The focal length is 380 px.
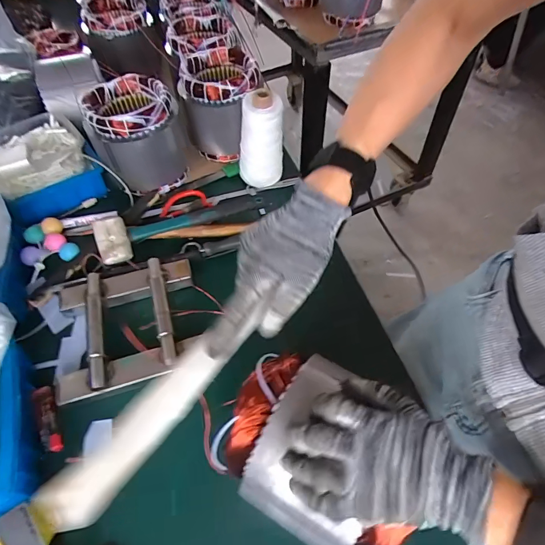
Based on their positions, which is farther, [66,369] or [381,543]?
[66,369]

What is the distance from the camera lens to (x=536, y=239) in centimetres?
28.1

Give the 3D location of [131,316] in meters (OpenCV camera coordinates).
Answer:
(-0.218, 0.068, 0.584)

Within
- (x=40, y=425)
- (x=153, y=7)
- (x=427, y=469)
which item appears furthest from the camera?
(x=153, y=7)

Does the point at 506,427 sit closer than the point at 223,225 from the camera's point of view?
Yes

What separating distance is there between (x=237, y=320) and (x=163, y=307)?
0.24m

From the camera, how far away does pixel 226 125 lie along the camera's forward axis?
2.483 feet

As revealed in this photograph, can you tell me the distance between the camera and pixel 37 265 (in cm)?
58.3

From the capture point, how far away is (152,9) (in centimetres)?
82.1

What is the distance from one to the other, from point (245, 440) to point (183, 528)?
160 mm

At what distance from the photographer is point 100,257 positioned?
0.59 meters

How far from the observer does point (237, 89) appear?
2.084ft

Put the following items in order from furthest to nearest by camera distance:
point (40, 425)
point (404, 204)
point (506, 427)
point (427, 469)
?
point (404, 204), point (40, 425), point (506, 427), point (427, 469)

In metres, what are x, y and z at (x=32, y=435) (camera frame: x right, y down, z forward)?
(-0.293, 0.199, 0.461)

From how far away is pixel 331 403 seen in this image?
29.1 cm

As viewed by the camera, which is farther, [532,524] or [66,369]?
[66,369]

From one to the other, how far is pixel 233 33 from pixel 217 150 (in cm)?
22.4

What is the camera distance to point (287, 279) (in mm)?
328

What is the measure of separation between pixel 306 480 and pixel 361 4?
1.10 m

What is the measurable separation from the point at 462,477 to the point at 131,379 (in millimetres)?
390

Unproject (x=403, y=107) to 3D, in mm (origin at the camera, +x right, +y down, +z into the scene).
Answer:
(116, -147, 337)

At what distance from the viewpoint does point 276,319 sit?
32.9 cm

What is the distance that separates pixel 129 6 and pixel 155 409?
0.88 m
